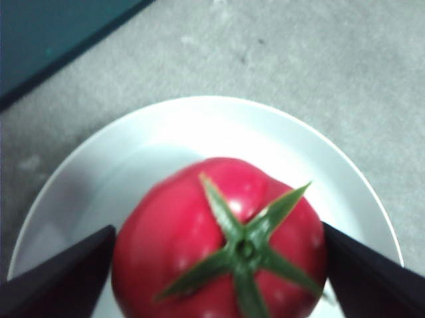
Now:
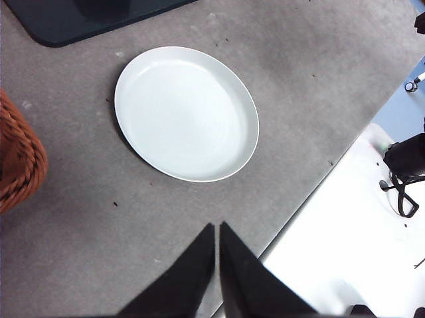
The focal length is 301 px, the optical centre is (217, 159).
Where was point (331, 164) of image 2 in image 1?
out of view
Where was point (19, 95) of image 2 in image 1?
out of view
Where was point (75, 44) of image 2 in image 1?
out of view
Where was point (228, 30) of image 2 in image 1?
[259, 19]
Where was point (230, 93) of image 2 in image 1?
[300, 168]
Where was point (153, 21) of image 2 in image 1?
[98, 55]
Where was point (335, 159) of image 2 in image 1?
out of view
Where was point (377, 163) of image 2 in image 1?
out of view
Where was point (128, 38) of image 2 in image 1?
[47, 115]
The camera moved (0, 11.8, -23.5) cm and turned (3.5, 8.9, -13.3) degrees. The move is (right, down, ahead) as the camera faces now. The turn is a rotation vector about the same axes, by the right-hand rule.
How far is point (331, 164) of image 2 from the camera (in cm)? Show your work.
In image 1: out of view, so can't triangulate
Depth ≈ 46.5 cm
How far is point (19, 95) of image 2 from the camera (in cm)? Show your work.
In image 1: out of view, so can't triangulate
Depth ≈ 31.3 cm
